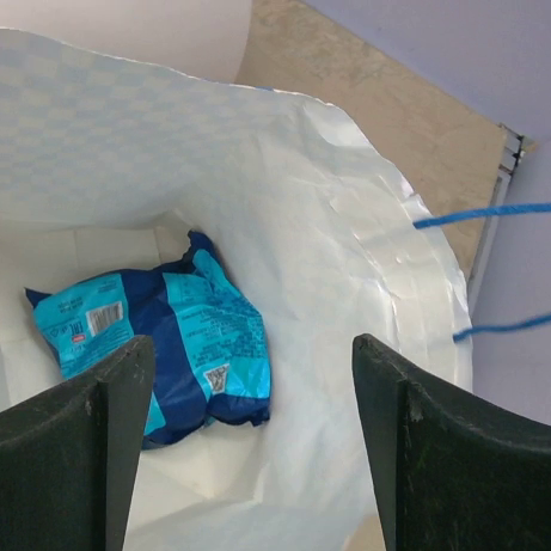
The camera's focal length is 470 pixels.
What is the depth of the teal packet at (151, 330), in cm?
40.0
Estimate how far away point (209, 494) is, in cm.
42.7
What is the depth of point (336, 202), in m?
0.296
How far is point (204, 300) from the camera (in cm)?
40.0
